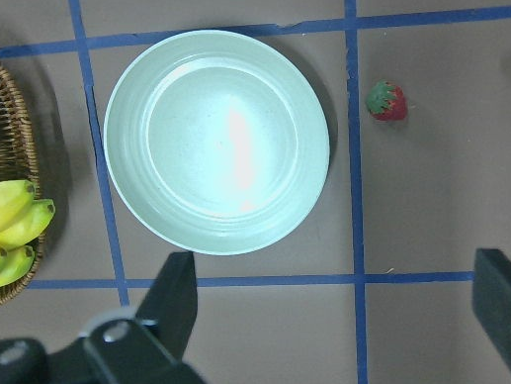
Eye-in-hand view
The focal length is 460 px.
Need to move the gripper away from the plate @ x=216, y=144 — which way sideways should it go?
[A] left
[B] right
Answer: B
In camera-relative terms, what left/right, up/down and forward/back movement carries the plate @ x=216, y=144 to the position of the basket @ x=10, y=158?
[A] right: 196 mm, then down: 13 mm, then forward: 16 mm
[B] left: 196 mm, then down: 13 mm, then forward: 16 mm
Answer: B
